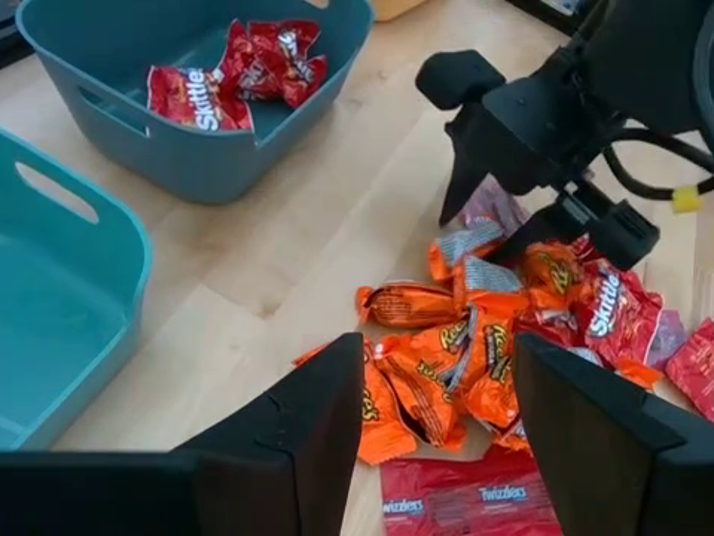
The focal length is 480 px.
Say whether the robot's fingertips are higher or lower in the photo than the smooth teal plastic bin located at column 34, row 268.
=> In the photo, the robot's fingertips appear lower than the smooth teal plastic bin located at column 34, row 268.
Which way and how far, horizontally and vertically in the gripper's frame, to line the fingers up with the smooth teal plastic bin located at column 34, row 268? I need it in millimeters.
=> The alignment correction needed for the smooth teal plastic bin located at column 34, row 268 in the gripper's own frame is 210 millimeters left and 31 millimeters down.
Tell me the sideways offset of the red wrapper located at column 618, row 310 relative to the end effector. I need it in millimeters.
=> Roughly 149 millimeters right for the red wrapper located at column 618, row 310.
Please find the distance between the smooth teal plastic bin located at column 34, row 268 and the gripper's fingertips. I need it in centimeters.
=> Distance is 26.0 centimeters.
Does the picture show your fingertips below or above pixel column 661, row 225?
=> In the picture, the fingertips are below pixel column 661, row 225.
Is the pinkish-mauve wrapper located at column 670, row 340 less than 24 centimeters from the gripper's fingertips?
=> no
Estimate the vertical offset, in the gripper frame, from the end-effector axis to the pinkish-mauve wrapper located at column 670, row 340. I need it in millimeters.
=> In the tool frame, the vertical correction needed to align with the pinkish-mauve wrapper located at column 670, row 340 is 121 millimeters down.
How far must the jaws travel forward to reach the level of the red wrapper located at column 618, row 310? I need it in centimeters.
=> That'd be 22.4 centimeters.
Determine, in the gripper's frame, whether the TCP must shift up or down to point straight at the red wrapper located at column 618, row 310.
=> In the end effector's frame, the vertical direction toward the red wrapper located at column 618, row 310 is down.
